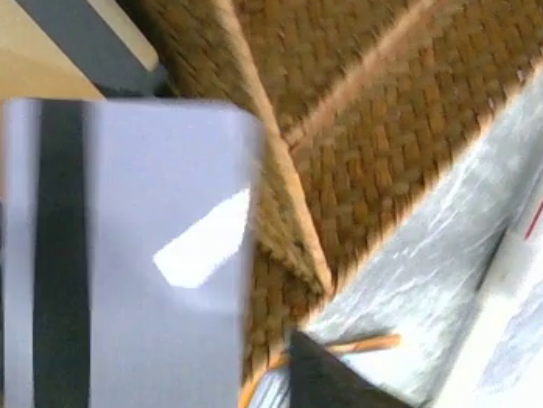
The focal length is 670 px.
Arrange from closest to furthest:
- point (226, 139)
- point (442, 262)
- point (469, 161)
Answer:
point (226, 139) < point (469, 161) < point (442, 262)

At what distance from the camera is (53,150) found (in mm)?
146

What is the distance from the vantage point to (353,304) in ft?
1.38

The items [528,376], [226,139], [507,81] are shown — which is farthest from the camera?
[528,376]

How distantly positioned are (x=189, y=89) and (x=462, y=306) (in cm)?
42.9

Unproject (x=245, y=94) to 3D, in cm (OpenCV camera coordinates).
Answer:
(-0.7, -2.7, 17.1)

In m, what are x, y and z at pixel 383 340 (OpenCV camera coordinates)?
(0.074, 0.093, 0.467)

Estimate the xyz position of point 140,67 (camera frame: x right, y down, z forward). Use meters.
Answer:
(-0.033, -0.034, 0.168)

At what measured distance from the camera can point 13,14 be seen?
0.485 ft

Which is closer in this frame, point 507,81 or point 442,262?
point 507,81

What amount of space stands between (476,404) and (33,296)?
0.73 meters

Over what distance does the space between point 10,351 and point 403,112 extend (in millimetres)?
200

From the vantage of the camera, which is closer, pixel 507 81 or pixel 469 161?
pixel 507 81

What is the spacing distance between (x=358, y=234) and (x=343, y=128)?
5.7 cm

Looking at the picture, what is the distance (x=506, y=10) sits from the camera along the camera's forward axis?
0.30 m

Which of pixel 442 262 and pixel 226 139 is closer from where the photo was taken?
pixel 226 139

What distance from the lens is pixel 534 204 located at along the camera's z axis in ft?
1.72

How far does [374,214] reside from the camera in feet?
0.87

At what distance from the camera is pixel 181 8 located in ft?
0.52

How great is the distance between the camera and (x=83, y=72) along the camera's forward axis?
0.16m

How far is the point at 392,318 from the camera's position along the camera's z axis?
1.565 feet

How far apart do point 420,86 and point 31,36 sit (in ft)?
0.62

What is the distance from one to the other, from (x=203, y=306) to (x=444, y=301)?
40.3cm
